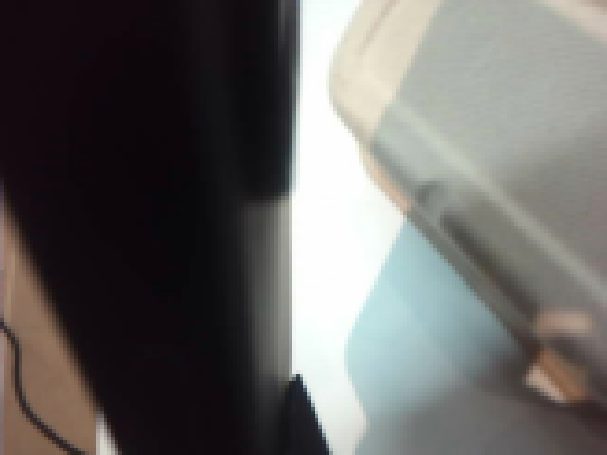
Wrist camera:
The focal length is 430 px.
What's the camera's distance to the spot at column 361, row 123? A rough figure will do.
Around 0.22m.
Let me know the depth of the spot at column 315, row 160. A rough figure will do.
Around 0.23m.
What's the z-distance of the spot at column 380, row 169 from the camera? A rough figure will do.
Around 0.20m.
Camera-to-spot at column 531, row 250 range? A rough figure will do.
Around 0.15m.
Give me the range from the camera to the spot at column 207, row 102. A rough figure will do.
Around 0.15m.
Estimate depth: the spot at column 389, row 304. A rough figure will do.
Around 0.19m.
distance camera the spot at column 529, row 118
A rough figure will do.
Around 0.16m.
